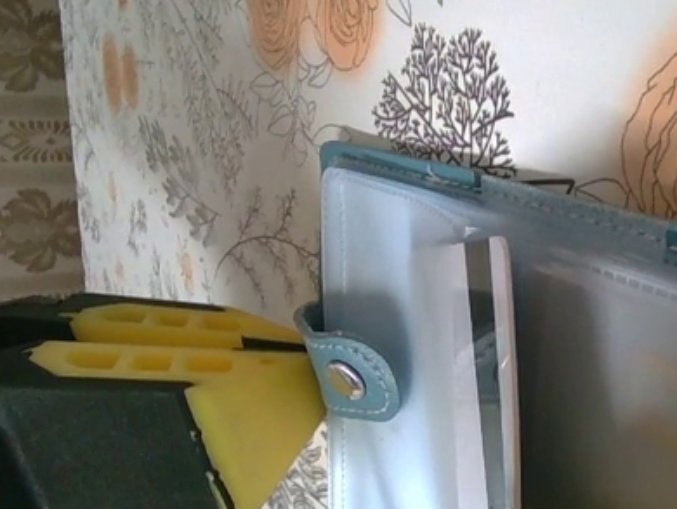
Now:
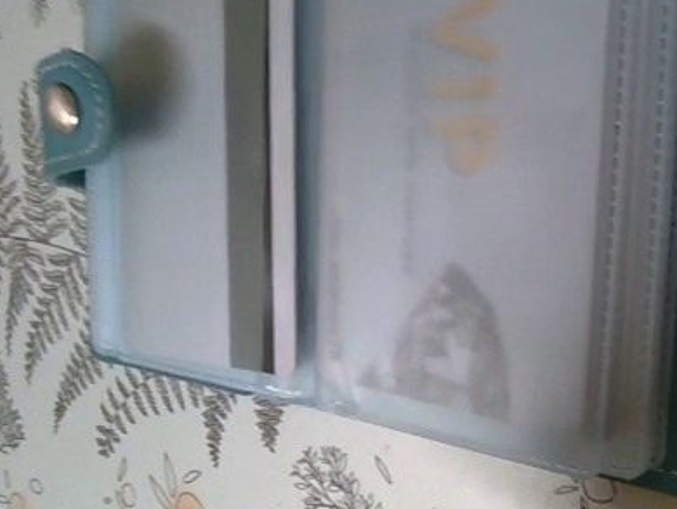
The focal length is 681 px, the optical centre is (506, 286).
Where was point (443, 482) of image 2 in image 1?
out of view
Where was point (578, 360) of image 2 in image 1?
out of view
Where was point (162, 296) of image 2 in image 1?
out of view
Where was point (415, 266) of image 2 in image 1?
out of view
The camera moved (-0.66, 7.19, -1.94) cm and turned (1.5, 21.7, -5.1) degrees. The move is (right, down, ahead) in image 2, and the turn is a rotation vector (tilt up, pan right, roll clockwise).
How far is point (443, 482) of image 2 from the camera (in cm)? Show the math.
In image 1: out of view, so can't triangulate
Depth by eye ≈ 12.3 cm
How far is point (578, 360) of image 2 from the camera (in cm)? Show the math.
In image 1: out of view, so can't triangulate
Depth by eye ≈ 9.7 cm
